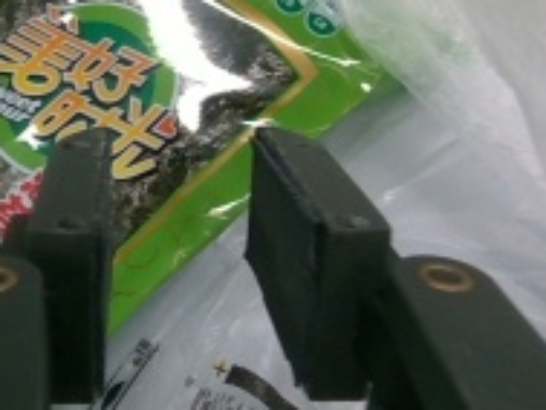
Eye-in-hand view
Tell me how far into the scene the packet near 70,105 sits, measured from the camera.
about 5.8 inches
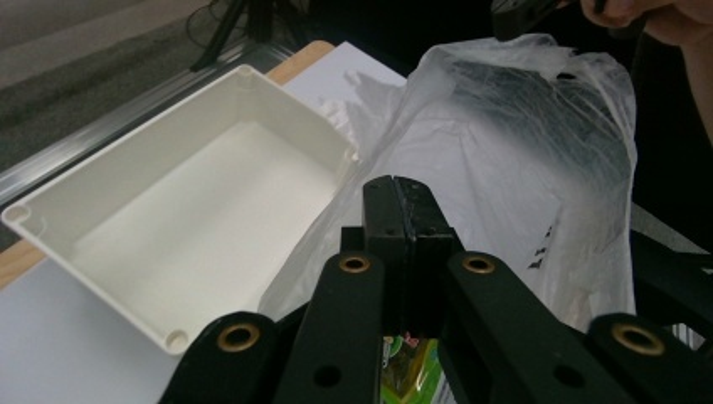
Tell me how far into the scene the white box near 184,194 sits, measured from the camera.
about 17.0 inches
